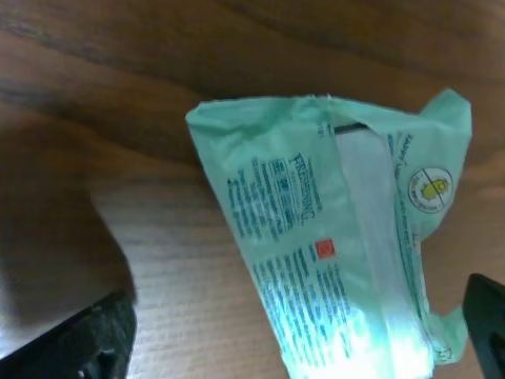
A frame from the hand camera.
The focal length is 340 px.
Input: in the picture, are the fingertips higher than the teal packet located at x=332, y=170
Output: No.
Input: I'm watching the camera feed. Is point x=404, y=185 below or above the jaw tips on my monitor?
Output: In the frame, point x=404, y=185 is above the jaw tips.
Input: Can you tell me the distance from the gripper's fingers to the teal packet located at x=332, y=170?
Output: The gap from the gripper tips to the teal packet located at x=332, y=170 is around 4.2 centimetres.
